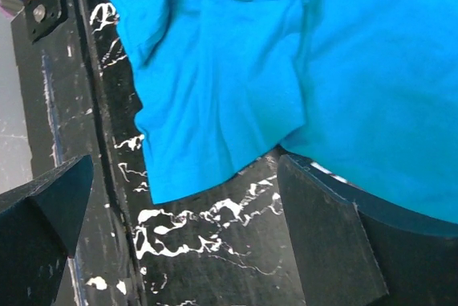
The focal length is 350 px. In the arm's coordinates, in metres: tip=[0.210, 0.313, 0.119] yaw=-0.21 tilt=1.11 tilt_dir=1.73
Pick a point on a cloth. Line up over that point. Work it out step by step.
Cloth: at (324, 36)
Going straight down, the gripper lands at: (265, 156)
Offset right in the picture: about 0.043 m
Offset up in the picture: about 0.073 m
Picture right, in the arm's axes = (cos(yaw), sin(yaw)) = (cos(-0.21), sin(-0.21)) = (0.978, -0.208)
Picture up, in the arm's axes = (-sin(yaw), cos(yaw)) = (0.208, 0.978)
Move = offset right * picture right + offset up * picture up = 0.043 * (0.978, -0.208) + 0.073 * (0.208, 0.978) = (0.057, 0.062) m
New position = tip + move = (0.210, 0.313) + (0.057, 0.062) = (0.267, 0.375) m
Length of the move = sqrt(0.057^2 + 0.062^2) = 0.084 m
Already lined up (within 0.02 m)? 0.084 >= 0.02, so no
